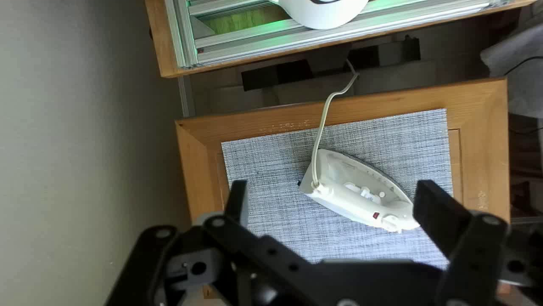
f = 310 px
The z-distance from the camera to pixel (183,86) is 1213 millimeters.
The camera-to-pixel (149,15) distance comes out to 528 millimeters.
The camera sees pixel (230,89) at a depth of 1259 millimeters.
